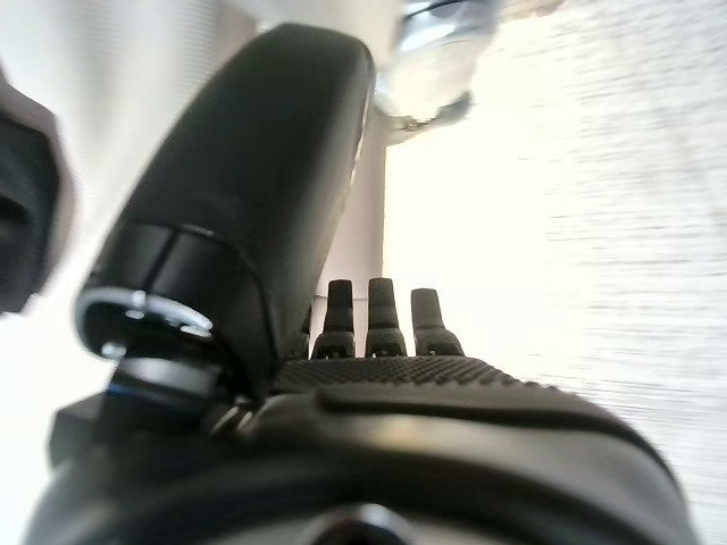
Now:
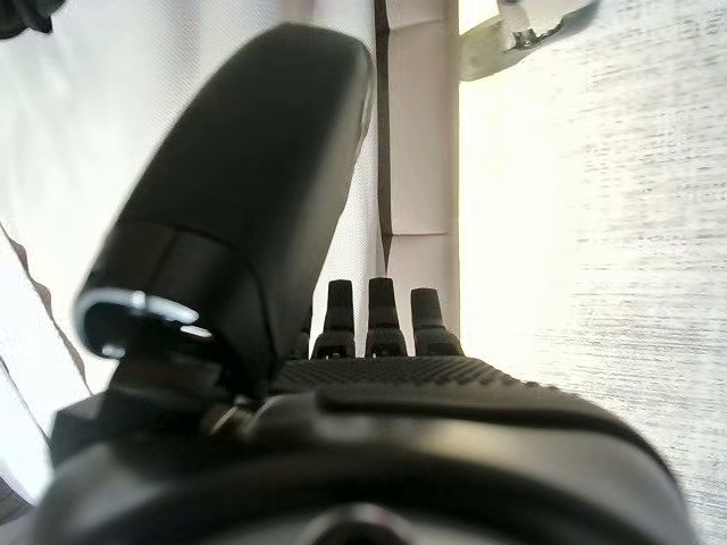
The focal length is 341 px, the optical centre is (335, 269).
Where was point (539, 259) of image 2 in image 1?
[457, 316]
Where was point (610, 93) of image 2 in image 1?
[518, 173]
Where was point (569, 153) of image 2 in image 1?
[483, 222]
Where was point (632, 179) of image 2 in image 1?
[536, 250]
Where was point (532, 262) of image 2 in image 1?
[451, 319]
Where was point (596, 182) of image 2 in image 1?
[507, 250]
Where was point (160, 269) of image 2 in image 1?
on the gripper
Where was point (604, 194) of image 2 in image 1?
[513, 261]
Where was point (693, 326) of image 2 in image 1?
[590, 386]
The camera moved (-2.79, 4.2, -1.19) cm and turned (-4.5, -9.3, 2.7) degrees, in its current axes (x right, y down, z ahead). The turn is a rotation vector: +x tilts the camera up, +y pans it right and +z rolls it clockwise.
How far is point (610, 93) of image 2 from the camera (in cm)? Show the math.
Match in image 1: (518, 173)
Lens distortion: small
With the camera's turn undone = (518, 173) rotated by (4.5, 9.3, -2.7) degrees = (597, 119)
Shift in y = 119 − 93 = 26 px
Pixels from centre = 119 − 269 = -150 px
Depth = (focal length × move down − pixels from centre × move ahead) / shift = (341 × 4.2 − (-150) × (-1.19)) / 26 = (1432.2 − 178.5) / 26 = 1253.7 / 26 = 48.2 cm
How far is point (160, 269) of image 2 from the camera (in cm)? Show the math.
Match in image 1: it moves with the camera, so can't triangulate
Depth by eye ≈ 5.0 cm
